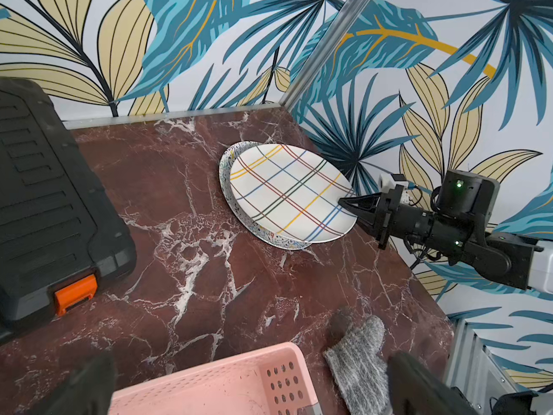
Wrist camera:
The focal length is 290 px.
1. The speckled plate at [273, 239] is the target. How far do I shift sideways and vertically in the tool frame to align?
It's 0.046 m right and 0.209 m down in the gripper's frame.
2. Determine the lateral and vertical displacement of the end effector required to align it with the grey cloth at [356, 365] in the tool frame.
To center the grey cloth at [356, 365] on the tool axis, the gripper moves 0.165 m right and 0.322 m down.
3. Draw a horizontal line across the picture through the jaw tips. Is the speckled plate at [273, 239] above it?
Yes.
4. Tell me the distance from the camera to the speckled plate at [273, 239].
Somewhere near 0.530 m.
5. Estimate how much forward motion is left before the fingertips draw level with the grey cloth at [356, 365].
The grey cloth at [356, 365]: 0.225 m.
